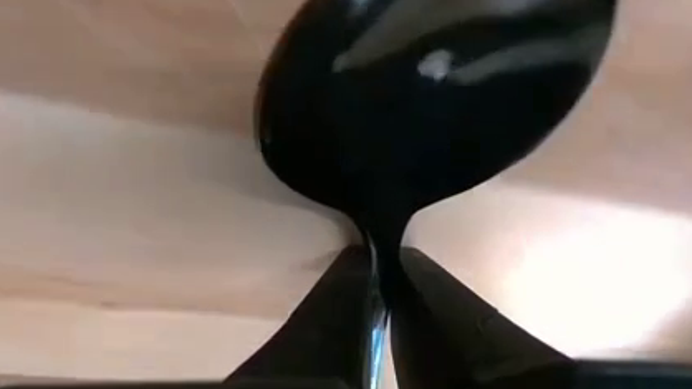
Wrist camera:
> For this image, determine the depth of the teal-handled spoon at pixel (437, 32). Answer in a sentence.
The camera is 7.6 centimeters from the teal-handled spoon at pixel (437, 32).
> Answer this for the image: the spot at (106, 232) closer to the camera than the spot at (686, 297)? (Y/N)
Y
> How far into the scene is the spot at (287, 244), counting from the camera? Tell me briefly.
Around 10.5 centimeters.
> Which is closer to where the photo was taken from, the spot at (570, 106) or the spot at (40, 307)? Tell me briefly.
Should be the spot at (570, 106).
